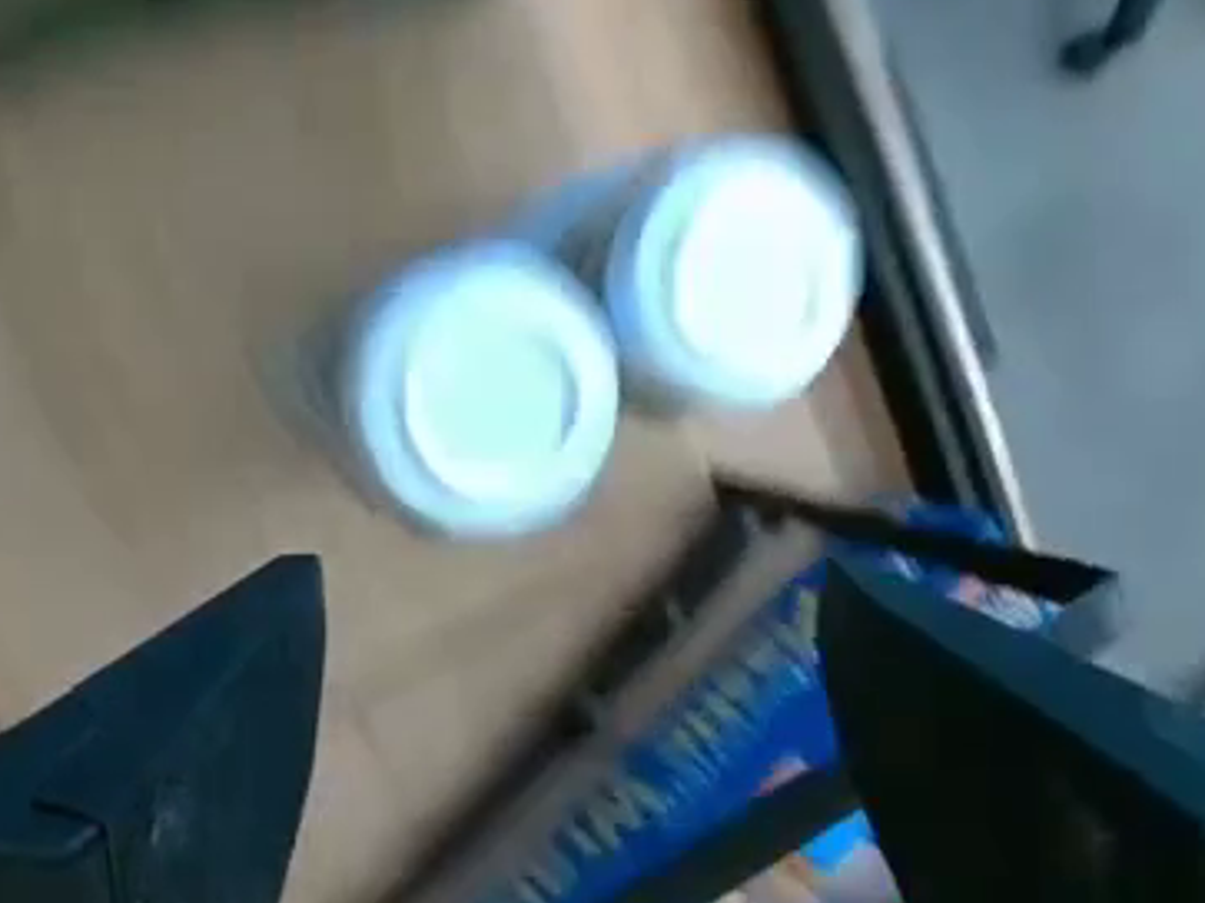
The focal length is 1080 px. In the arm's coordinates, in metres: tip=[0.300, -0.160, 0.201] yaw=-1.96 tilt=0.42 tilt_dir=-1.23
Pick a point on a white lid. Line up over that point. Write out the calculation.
White lid: at (479, 363)
Where the gripper would land: (411, 495)
Error right in the image ~ 0.012 m
Error up in the image ~ 0.021 m
Image right, in the arm's axes = (cos(yaw), sin(yaw)) = (cos(-1.96), sin(-1.96)) = (-0.379, -0.925)
Image up, in the arm's axes = (-sin(yaw), cos(yaw)) = (0.925, -0.379)
Move = error right * image right + error up * image up = 0.012 * (-0.379, -0.925) + 0.021 * (0.925, -0.379) = (0.015, -0.019) m
Target = tip + move = (0.300, -0.160) + (0.015, -0.019) = (0.315, -0.179) m
Length of the move = sqrt(0.015**2 + (-0.019)**2) = 0.024 m
Lined up before the move (within 0.02 m)? 0.024 >= 0.02, so no
